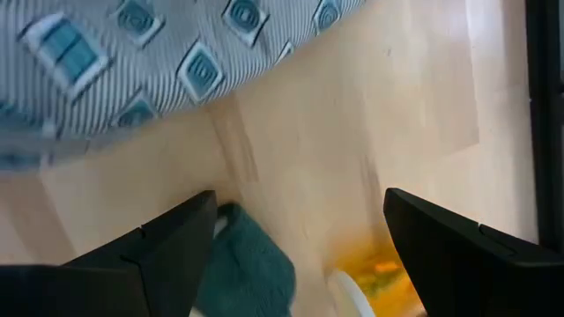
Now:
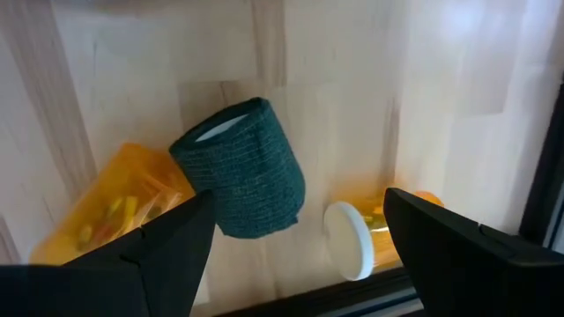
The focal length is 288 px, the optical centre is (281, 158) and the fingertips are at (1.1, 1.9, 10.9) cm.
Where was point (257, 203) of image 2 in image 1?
[248, 313]
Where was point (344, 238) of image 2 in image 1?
[347, 312]
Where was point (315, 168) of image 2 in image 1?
[305, 242]
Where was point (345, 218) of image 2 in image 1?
[345, 293]
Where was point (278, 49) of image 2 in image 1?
[243, 149]
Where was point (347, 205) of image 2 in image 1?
[345, 276]
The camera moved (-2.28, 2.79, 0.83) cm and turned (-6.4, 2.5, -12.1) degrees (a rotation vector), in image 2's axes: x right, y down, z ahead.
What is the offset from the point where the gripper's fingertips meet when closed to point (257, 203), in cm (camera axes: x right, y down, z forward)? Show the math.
Same point in image 1: (248, 313)
Lens distortion: small
With the camera's turn undone = (248, 313) rotated by (6.4, -2.5, 12.1) degrees = (210, 264)
Shift in y = 264 - 203 = 61 px
Pixels from centre = 264 - 158 = 106 px
Depth = (focal length * move down - pixels from centre * move ahead) / shift = (288 * 2.79 - 106 * 0.83) / 61 = (803.52 - 87.98) / 61 = 715.54 / 61 = 11.7 cm
Right of the camera = (x - centre x) * depth / focal length = (257 - 281) * 11.7 / 288 = -1.0 cm
Down from the camera = (y - centre y) * depth / focal length = (203 - 158) * 11.7 / 288 = 1.8 cm
From the fingertips = (right, down, depth) - fingertips = (-1.0, 1.8, 11.7) - (1.1, 1.9, 10.9) = (-2.1, -0.1, 0.8) cm
Between the fingers? maybe
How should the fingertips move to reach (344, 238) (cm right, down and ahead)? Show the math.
Same point in image 1: (347, 312)
Lens distortion: small
With the camera's turn undone = (347, 312) rotated by (6.4, -2.5, 12.1) degrees = (302, 280)
Shift in x = 302 - 344 = -42 px
Pixels from centre = 302 - 281 = 21 px
Depth = (focal length * move right - pixels from centre * move ahead) / shift = (288 * (-2.28) - 21 * 0.83) / (-42) = (-656.64 - 17.43) / (-42) = -674.07 / (-42) = 16.0 cm
Right of the camera = (x - centre x) * depth / focal length = (344 - 281) * 16.0 / 288 = 3.5 cm
Down from the camera = (y - centre y) * depth / focal length = (238 - 158) * 16.0 / 288 = 4.4 cm
From the fingertips = (right, down, depth) - fingertips = (3.5, 4.4, 16.0) - (1.1, 1.9, 10.9) = (2.4, 2.5, 5.1) cm
Between the fingers? no
